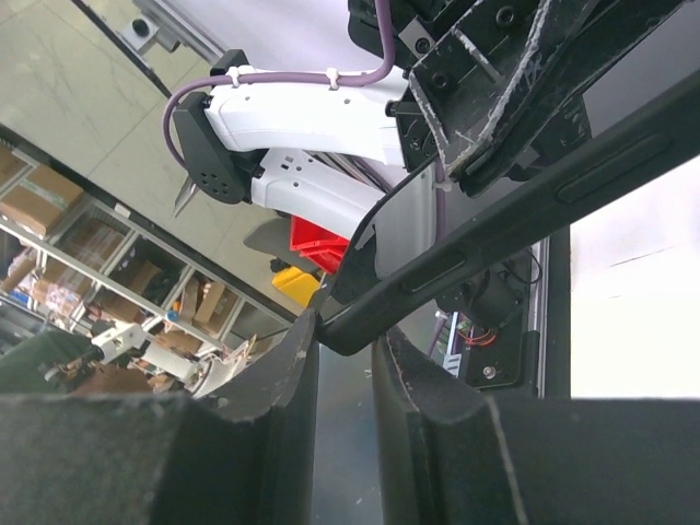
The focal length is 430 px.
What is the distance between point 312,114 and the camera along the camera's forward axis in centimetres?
33.1

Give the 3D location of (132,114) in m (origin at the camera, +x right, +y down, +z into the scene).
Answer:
(-1.287, -0.905, 2.492)

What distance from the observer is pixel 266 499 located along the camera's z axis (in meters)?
0.061

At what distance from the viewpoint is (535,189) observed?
76 mm

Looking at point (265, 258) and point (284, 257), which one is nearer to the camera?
point (284, 257)

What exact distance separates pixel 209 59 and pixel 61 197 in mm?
1955

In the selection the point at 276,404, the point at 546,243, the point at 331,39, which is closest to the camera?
the point at 276,404

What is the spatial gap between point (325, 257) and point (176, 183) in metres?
2.027

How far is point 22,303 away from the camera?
2.501 m

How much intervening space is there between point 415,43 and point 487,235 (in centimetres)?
11.8

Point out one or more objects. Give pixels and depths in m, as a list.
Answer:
- phone [492, 230]: 0.084 m

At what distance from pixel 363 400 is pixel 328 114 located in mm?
443

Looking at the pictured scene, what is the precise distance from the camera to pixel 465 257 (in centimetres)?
9.1

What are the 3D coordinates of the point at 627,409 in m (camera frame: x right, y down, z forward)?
(0.022, 0.011, 0.033)

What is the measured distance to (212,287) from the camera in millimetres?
2683

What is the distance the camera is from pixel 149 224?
2.524 metres

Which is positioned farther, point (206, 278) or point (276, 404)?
point (206, 278)

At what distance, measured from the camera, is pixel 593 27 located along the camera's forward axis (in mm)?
107
